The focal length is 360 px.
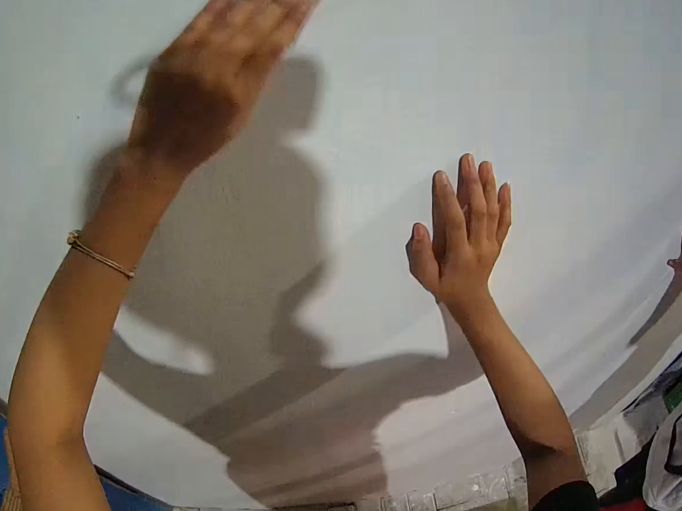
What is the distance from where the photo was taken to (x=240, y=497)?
110.0 cm

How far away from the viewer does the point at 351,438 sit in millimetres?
695

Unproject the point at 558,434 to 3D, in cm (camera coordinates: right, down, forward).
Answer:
(25.8, 19.9, 31.8)

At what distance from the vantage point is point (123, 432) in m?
0.947

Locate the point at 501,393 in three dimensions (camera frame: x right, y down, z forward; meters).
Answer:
(0.184, 0.150, 0.351)

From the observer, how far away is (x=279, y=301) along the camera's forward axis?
0.371 meters

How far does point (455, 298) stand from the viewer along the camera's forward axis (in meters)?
0.351

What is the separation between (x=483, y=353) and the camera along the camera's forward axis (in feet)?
1.176

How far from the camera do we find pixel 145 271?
12.56 inches

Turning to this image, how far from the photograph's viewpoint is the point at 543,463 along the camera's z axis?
1.015ft

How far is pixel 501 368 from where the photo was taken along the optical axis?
0.346 meters

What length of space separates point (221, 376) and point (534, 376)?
15.96 inches

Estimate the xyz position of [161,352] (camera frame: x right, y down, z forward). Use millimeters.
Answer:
(-222, 124, 399)
